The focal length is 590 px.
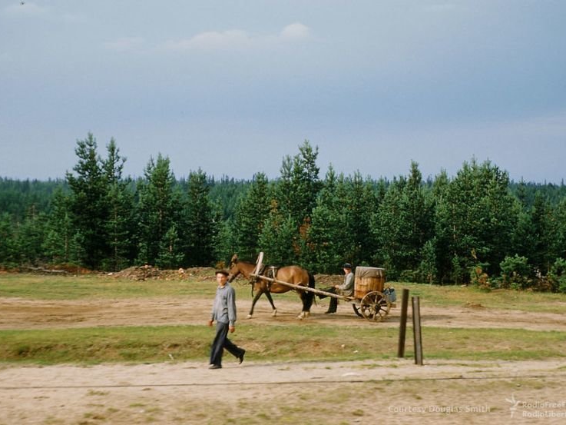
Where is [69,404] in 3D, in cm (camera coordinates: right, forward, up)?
(-349, 970, -314)

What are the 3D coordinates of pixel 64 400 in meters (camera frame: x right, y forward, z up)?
(-3.68, 9.97, -3.15)

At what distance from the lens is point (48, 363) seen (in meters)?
14.2

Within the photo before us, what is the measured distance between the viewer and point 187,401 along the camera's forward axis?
32.4 feet

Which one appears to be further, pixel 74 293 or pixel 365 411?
pixel 74 293

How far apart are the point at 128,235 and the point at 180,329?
1323 inches

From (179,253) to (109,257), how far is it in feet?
18.9

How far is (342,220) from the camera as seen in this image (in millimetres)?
49322

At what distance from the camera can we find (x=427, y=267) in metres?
46.7

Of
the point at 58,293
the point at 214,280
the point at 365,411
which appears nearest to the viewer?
the point at 365,411

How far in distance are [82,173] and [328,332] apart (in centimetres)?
3722

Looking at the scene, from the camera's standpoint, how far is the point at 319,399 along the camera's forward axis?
1017 centimetres

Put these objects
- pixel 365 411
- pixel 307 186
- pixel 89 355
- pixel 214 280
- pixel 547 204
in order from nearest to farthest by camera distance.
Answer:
1. pixel 365 411
2. pixel 89 355
3. pixel 214 280
4. pixel 307 186
5. pixel 547 204

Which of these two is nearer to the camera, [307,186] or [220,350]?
[220,350]

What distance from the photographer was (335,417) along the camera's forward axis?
9273 mm

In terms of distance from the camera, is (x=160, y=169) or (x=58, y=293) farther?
(x=160, y=169)

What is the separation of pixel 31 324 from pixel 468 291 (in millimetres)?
23440

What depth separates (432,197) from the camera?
52979mm

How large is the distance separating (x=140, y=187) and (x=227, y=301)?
43.4 meters

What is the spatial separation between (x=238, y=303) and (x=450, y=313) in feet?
28.7

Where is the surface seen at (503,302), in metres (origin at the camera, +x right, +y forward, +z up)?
(10.60, 28.27, -4.32)

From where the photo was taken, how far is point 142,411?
9369 millimetres

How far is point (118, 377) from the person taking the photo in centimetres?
1197
